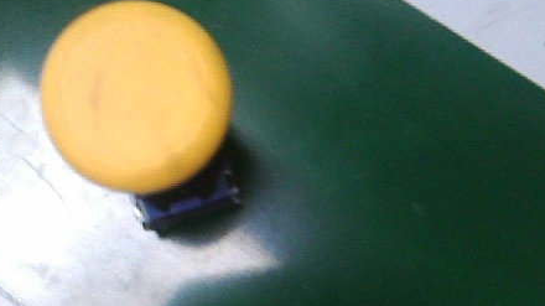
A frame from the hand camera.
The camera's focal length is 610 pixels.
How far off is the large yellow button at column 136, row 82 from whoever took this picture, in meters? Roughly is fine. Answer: Depth: 0.12 meters.
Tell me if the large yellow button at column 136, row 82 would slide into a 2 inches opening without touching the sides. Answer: yes
